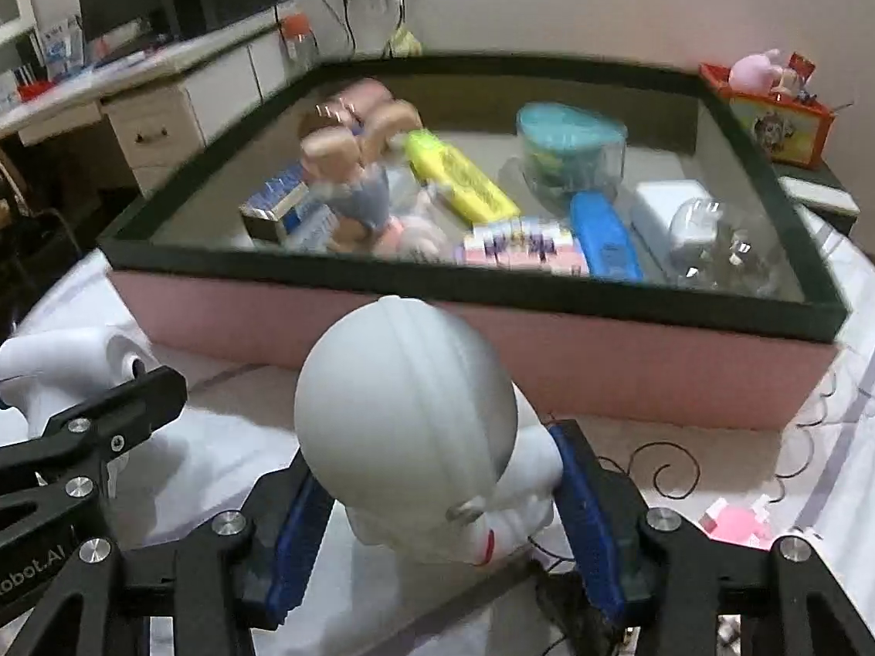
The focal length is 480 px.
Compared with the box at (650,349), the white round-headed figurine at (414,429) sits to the left in the photo.
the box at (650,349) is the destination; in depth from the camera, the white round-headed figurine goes farther
